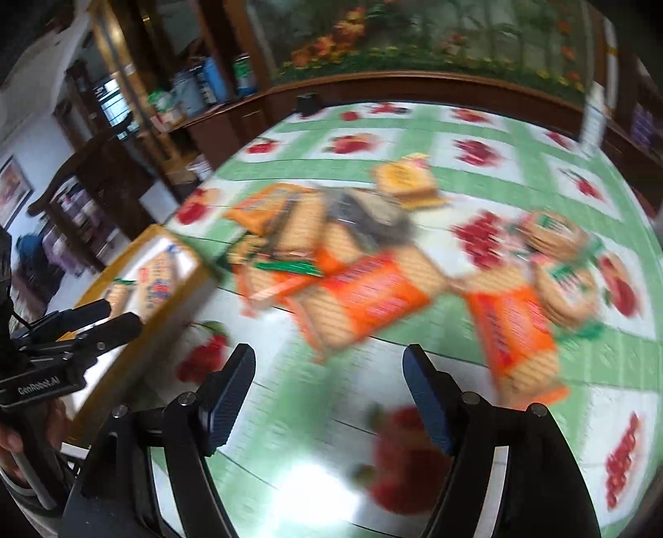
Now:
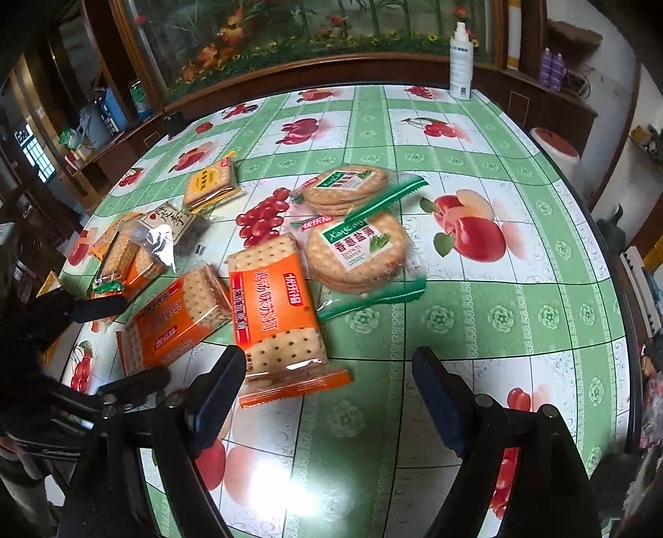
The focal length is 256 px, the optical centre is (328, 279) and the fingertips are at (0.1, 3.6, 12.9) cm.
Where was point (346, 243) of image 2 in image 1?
[565, 284]
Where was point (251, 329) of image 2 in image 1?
[511, 348]
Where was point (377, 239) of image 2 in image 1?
[583, 286]
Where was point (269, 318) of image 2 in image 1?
[521, 339]
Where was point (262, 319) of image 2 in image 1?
[517, 339]
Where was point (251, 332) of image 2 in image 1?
[510, 351]
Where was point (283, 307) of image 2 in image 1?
[535, 332]
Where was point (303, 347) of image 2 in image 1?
[549, 366]
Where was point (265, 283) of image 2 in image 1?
[511, 307]
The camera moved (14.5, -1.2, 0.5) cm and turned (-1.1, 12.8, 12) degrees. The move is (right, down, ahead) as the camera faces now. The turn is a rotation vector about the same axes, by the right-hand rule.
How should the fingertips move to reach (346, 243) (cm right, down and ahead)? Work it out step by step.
In image 1: (565, 284)
Lens distortion: too large to triangulate
Depth ≈ 17.9 cm
Right of the camera = (x − centre x) × depth / focal length = (346 − 328) × 17.9 / 256 = 1.3 cm
Down from the camera = (y − centre y) × depth / focal length = (243 − 279) × 17.9 / 256 = -2.5 cm
From the fingertips = (right, down, depth) − fingertips = (1.3, -2.5, 17.9) − (0.1, 3.6, 12.9) = (1.2, -6.1, 5.0) cm
Between the fingers? no
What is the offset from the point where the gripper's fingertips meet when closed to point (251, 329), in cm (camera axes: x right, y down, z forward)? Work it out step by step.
In image 1: (511, 348)
Lens distortion: too large to triangulate
Depth ≈ 15.3 cm
Right of the camera ≈ -4.8 cm
Down from the camera ≈ 3.1 cm
From the fingertips = (right, down, depth) − fingertips = (-4.8, 3.1, 15.3) − (0.1, 3.6, 12.9) = (-4.9, -0.5, 2.4) cm
Between the fingers? no
